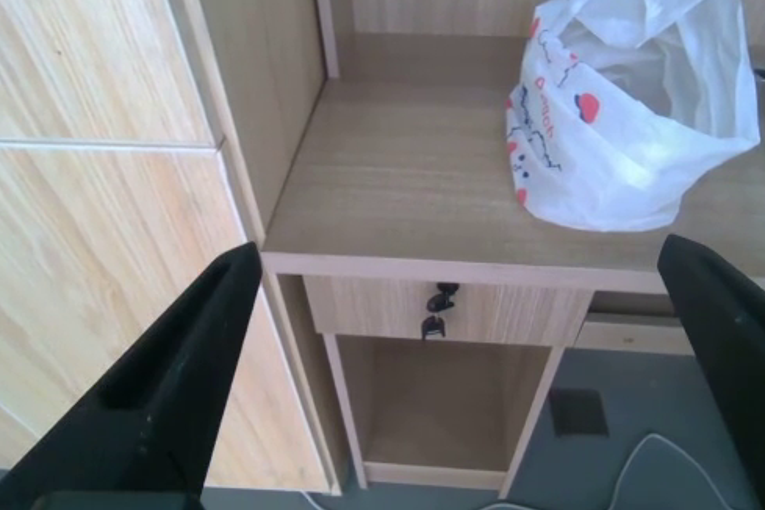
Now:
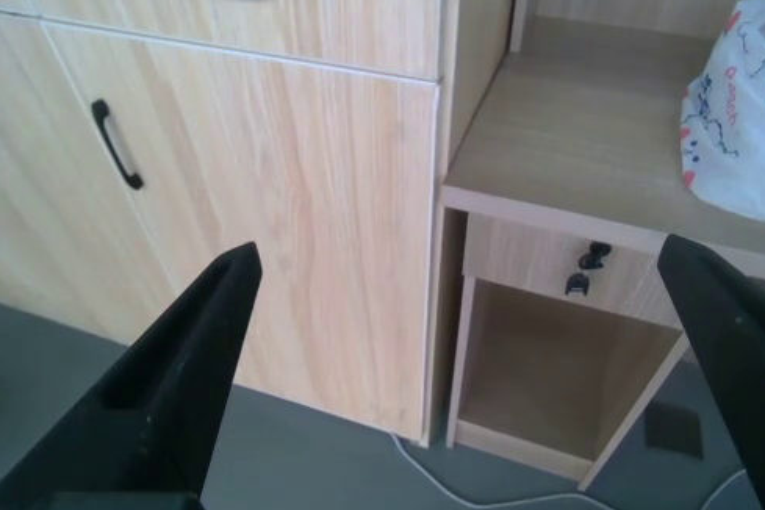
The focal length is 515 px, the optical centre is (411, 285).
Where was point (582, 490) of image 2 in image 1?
[503, 498]
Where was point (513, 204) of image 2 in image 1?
[343, 259]
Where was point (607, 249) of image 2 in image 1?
[455, 287]
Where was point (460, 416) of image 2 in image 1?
[366, 459]
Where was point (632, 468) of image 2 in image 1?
[547, 463]
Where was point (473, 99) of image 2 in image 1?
[285, 144]
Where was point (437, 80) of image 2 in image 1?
[215, 145]
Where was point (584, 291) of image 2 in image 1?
[441, 332]
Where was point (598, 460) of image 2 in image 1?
[511, 467]
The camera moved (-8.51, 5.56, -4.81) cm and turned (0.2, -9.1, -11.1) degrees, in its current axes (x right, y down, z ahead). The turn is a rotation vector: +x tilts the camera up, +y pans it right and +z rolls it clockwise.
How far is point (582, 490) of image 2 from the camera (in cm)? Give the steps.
Same point in image 1: (503, 498)
Lens distortion: small
Corrected for the turn = (503, 498) rotated by (-0.2, 9.1, 11.1) degrees = (545, 530)
Disparity in y = 530 - 490 = 40 px
Pixels from centre = 530 - 285 = 245 px
Depth = (focal length * move down - pixels from centre * move ahead) / disparity = (515 * 5.56 - 245 * (-4.81)) / 40 = (2863.4 - (-1178.45)) / 40 = 4041.85 / 40 = 101.0 cm
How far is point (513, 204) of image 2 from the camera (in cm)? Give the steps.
Same point in image 1: (343, 259)
Lens distortion: small
Corrected for the turn = (343, 259) rotated by (-0.2, 9.1, 11.1) degrees = (431, 256)
Disparity in x = 431 - 513 = -82 px
Pixels from centre = 431 - 411 = 20 px
Depth = (focal length * move right - pixels from centre * move ahead) / disparity = (515 * (-8.51) - 20 * (-4.81)) / (-82) = (-4382.65 - (-96.2)) / (-82) = -4286.45 / (-82) = 52.3 cm
